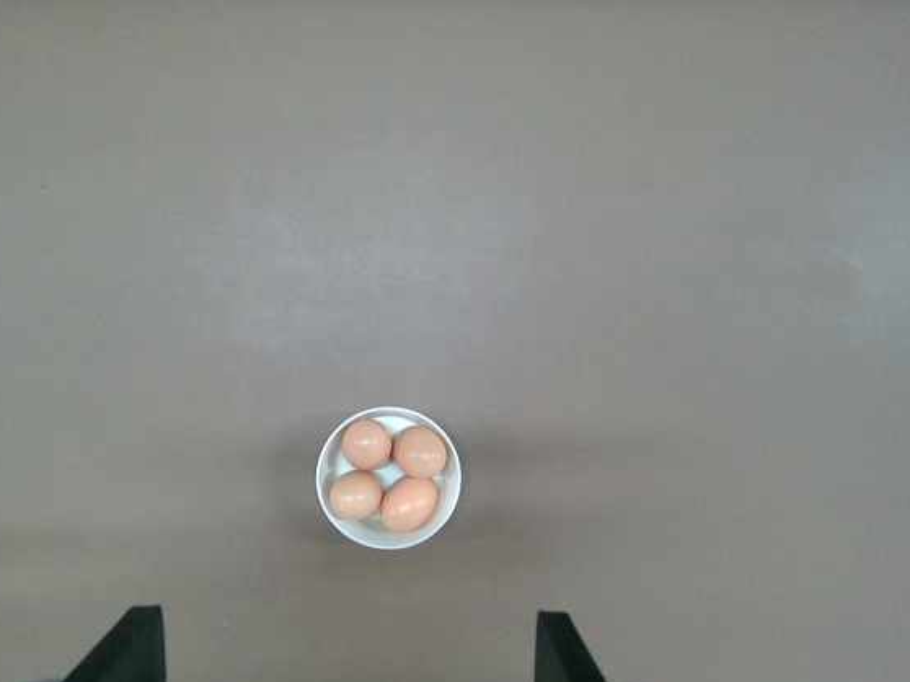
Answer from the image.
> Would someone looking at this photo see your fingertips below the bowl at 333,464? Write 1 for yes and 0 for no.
1.
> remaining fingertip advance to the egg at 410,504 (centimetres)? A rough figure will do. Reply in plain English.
The egg at 410,504 is 35 cm ahead.
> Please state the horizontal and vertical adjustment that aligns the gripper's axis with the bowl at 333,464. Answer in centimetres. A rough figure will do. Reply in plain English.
It's 4 cm to the left and 4 cm down in the gripper's frame.
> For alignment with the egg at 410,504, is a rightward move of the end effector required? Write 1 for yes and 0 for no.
1
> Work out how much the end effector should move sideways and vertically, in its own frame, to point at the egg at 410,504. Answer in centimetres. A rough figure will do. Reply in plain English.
The in-plane displacement from the gripper axis to the egg at 410,504 amounts to 2 cm to the right and 7 cm down.
